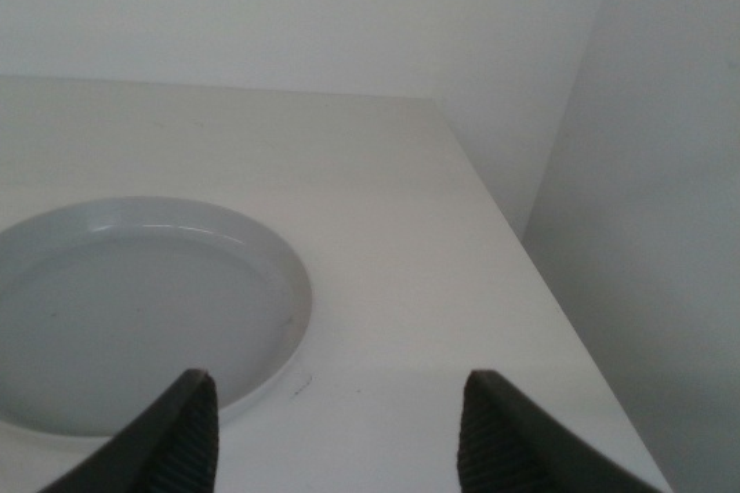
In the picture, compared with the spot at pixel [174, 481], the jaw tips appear higher.
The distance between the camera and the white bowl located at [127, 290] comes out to 35cm.
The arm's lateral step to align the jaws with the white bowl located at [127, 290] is 11cm left.
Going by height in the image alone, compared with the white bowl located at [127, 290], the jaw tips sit lower.
